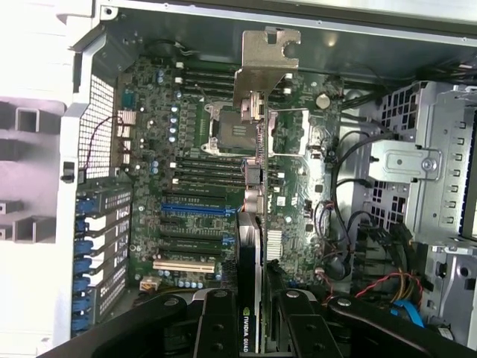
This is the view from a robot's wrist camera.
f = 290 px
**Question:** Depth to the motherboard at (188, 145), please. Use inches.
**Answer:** 16.1 inches

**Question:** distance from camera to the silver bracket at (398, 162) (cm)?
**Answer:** 34.1 centimetres

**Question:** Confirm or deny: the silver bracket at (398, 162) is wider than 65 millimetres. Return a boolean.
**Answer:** false

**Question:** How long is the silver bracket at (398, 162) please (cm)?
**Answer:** 8.3 centimetres

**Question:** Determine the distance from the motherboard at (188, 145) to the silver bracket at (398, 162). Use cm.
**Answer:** 26.7 centimetres

